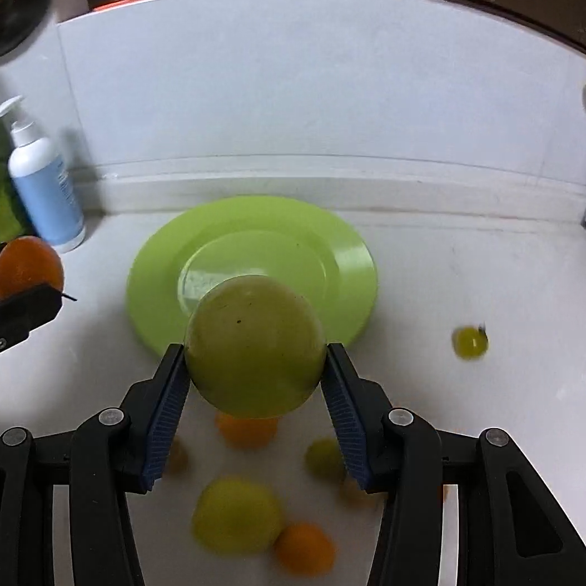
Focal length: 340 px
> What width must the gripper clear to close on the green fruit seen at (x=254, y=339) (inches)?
1.7
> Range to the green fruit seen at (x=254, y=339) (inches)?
3.7
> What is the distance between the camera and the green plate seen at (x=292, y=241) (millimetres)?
339
